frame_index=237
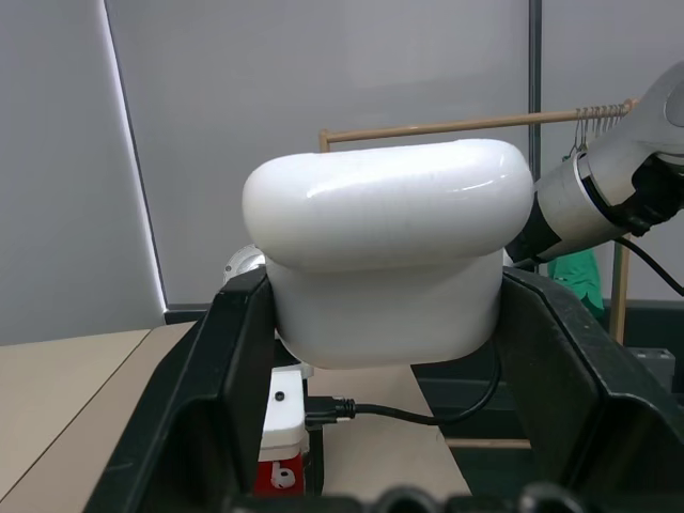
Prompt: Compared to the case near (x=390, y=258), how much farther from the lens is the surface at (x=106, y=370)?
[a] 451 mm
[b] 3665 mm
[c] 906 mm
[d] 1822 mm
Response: a

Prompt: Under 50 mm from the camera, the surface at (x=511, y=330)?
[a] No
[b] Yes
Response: a

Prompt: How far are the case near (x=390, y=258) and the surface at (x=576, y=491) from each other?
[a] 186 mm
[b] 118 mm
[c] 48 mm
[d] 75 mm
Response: c

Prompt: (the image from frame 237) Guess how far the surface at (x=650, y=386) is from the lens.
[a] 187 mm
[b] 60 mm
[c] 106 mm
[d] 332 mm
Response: b

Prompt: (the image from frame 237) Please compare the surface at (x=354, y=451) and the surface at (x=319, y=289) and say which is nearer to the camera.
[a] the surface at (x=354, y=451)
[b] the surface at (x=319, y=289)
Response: b

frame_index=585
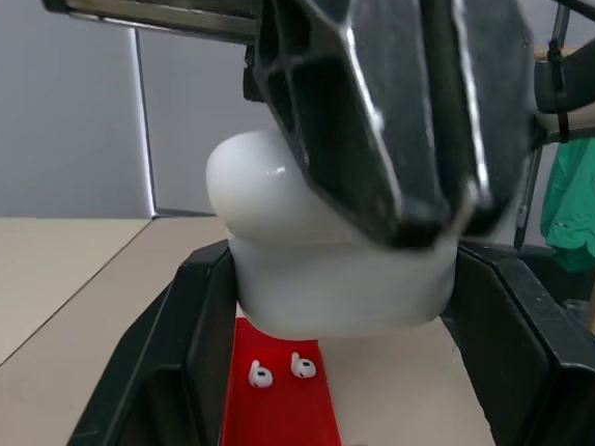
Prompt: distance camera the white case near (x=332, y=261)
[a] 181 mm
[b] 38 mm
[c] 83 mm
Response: c

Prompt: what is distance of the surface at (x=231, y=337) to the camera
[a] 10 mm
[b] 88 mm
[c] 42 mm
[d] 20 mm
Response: b

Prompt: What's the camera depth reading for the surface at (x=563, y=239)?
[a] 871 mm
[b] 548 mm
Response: a

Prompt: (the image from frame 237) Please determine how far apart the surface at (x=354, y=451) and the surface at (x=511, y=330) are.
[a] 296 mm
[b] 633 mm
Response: a

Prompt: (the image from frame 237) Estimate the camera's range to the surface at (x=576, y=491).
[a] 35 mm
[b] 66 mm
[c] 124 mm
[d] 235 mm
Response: b

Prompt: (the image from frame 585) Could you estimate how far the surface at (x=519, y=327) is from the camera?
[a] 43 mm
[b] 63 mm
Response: b

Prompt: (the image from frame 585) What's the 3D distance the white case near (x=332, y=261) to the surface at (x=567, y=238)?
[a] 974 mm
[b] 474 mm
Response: a

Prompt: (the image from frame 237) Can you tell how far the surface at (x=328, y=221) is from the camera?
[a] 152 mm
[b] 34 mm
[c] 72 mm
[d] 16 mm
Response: c

